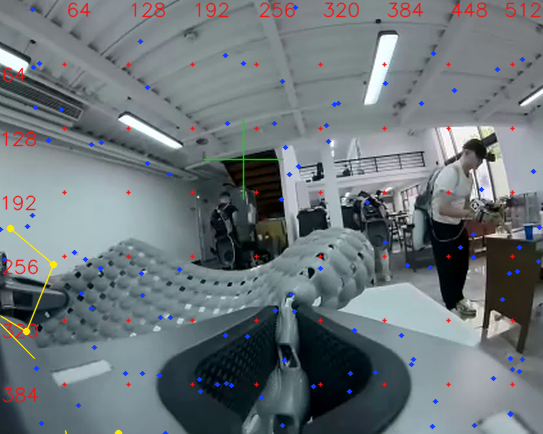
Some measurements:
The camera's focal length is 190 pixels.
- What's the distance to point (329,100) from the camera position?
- Depth: 2.55 m.
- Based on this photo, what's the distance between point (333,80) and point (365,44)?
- My estimate is 0.65 m.
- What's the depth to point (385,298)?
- Roughly 0.90 m from the viewpoint.
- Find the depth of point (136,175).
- Around 3.32 m.
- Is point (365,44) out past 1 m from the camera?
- yes
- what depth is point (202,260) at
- I'd say 4.89 m.
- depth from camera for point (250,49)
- It's roughly 1.58 m from the lens.
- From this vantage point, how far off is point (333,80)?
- About 2.09 m from the camera.
